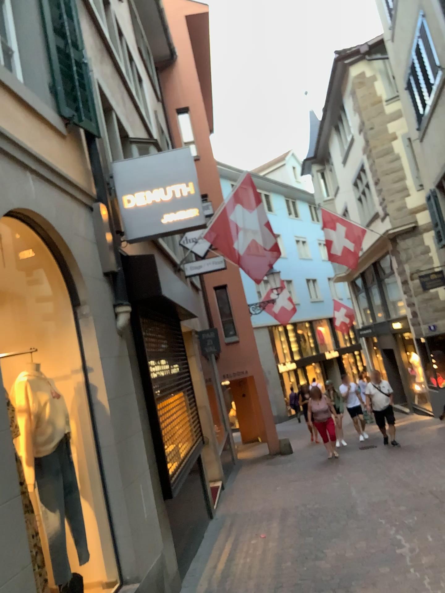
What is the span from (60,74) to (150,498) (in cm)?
357

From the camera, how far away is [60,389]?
3.73m

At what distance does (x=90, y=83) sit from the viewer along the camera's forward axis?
4668 millimetres

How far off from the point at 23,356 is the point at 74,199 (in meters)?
1.29

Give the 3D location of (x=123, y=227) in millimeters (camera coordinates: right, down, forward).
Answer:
(-950, -609, 4785)

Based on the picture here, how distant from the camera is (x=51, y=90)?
13.2 feet

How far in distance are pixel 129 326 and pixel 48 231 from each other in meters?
1.22

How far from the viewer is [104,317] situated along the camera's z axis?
4.03 meters

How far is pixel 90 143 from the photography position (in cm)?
446

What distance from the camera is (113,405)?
12.4 feet

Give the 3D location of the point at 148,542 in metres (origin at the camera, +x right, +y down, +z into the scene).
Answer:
(-0.56, 1.93, 3.80)

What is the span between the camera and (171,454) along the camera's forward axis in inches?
191

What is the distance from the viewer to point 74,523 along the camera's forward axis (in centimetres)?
331

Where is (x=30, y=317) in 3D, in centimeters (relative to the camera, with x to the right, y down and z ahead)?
(-150, 21, 390)

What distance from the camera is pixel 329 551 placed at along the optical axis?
15.0ft

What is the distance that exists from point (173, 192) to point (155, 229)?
406 millimetres

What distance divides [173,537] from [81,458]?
1.85 m

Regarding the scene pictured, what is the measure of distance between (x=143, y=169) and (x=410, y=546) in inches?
167
